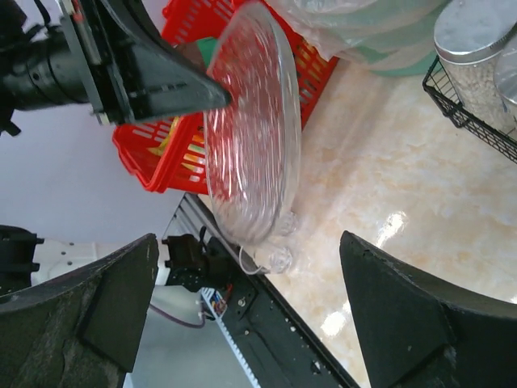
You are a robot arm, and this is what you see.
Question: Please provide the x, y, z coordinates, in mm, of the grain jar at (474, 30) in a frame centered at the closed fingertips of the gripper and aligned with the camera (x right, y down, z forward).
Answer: [163, -142, 81]

